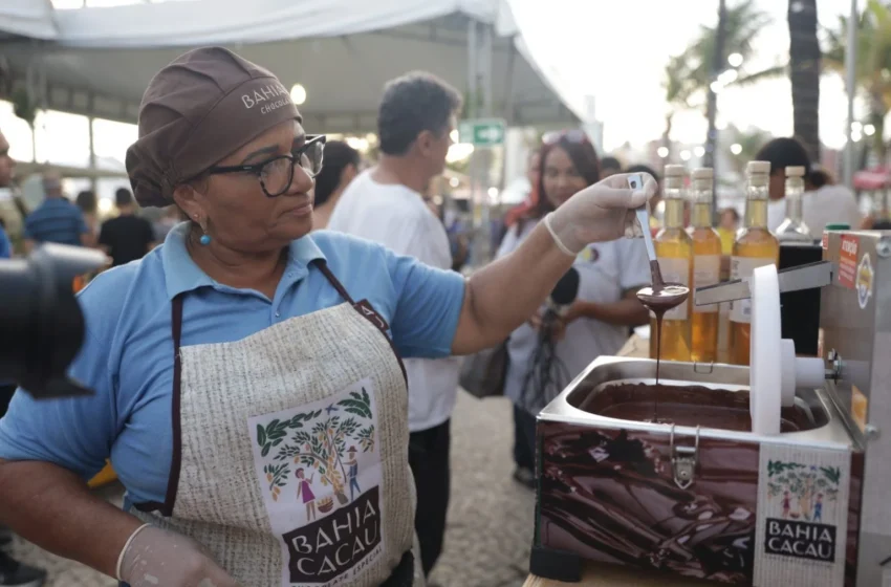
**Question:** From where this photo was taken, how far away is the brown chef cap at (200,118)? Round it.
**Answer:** about 1.3 m

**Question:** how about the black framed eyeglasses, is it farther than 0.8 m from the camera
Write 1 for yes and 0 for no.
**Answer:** 1

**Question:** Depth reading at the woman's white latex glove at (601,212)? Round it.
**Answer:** about 1.4 m

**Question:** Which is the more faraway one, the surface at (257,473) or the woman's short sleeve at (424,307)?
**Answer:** the woman's short sleeve at (424,307)

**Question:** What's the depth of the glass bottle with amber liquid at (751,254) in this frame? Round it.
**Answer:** about 1.6 m

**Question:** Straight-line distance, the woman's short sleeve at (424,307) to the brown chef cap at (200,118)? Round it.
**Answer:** about 0.5 m

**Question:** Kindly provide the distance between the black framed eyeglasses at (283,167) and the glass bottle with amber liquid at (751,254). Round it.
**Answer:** about 0.7 m

